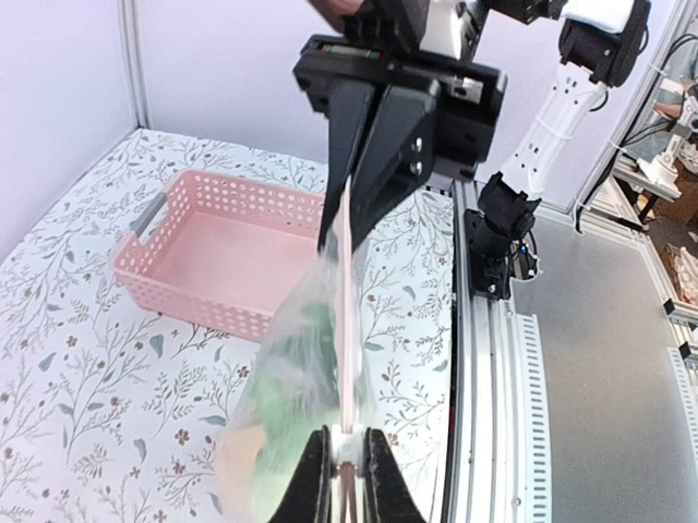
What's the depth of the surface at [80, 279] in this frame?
0.445 m.
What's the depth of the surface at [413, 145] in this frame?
0.155 m.
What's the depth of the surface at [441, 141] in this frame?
0.175 m.
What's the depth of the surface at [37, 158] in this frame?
0.480 m.
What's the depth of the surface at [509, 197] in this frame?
0.481 m.
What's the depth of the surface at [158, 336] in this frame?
0.416 m.
